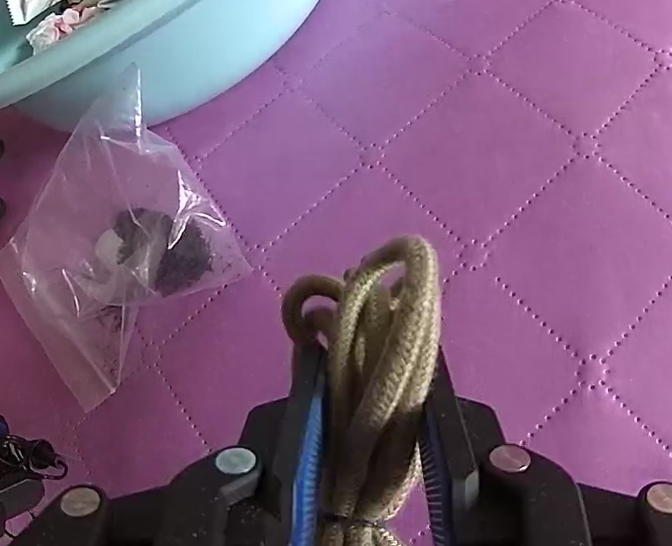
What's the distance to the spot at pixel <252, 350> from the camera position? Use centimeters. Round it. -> 19
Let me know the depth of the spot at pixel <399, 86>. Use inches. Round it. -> 8
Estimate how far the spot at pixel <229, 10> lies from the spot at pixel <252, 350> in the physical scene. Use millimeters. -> 127
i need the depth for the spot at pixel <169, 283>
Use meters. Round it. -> 0.19
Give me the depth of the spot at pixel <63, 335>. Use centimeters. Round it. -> 21
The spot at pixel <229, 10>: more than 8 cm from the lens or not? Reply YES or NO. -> YES.
